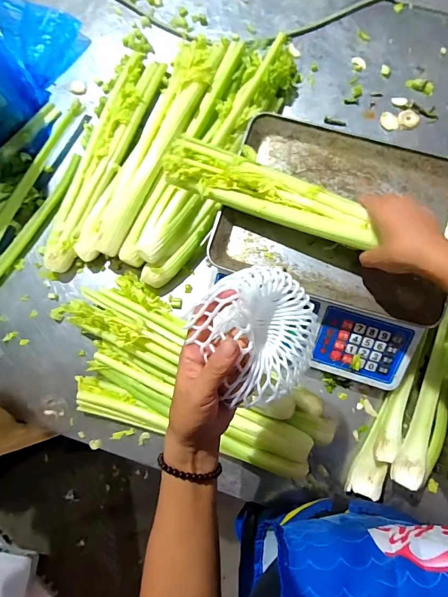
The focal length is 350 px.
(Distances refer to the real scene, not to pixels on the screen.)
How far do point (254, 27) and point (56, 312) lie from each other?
0.61m

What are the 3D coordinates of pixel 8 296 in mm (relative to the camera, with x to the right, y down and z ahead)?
(-376, 4, 649)

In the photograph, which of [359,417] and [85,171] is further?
[85,171]

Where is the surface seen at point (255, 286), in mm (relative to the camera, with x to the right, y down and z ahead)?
(29, -8, 312)

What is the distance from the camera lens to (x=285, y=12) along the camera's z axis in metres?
0.67

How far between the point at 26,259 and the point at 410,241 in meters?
0.62

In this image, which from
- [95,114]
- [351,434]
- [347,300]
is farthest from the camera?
[95,114]

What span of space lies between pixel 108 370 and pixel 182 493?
0.30 meters

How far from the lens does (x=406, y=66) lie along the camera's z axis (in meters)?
0.63

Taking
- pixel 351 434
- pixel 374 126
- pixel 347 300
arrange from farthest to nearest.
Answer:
pixel 374 126 → pixel 351 434 → pixel 347 300

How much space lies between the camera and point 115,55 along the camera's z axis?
70.4 centimetres

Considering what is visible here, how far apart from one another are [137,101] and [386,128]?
1.406 feet

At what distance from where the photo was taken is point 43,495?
4.125ft

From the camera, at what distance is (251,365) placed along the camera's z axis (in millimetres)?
307

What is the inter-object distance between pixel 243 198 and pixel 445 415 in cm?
42.3

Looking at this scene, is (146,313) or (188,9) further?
(188,9)

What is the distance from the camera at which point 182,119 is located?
61.1 cm

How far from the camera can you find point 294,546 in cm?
25.2

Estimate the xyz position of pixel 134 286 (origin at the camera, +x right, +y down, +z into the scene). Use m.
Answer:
(-0.146, -0.013, 0.600)

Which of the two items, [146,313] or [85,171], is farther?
[85,171]

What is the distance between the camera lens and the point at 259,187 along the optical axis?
471 millimetres

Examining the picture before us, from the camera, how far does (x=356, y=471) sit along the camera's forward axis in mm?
498

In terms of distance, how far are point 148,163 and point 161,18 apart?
301mm
